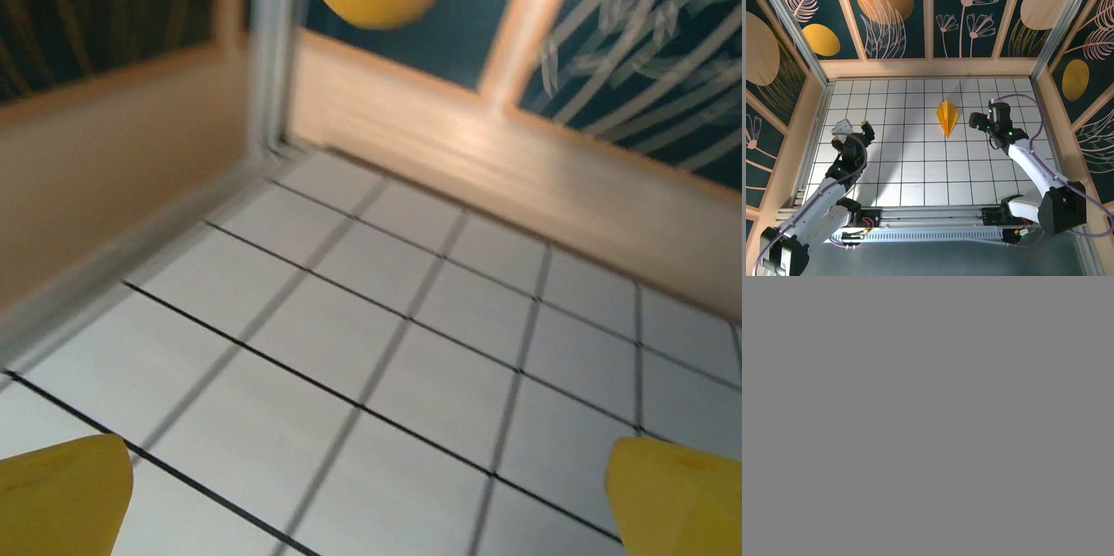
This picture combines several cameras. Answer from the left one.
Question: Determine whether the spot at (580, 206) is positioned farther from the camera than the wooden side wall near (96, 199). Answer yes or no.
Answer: Yes

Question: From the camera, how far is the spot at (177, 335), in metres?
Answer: 0.345 metres

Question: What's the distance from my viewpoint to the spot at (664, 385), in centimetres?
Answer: 41.5 centimetres

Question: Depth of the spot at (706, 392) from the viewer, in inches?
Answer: 16.6 inches

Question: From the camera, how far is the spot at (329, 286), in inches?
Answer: 16.4 inches

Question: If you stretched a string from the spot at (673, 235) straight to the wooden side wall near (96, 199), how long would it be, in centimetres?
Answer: 56.7 centimetres

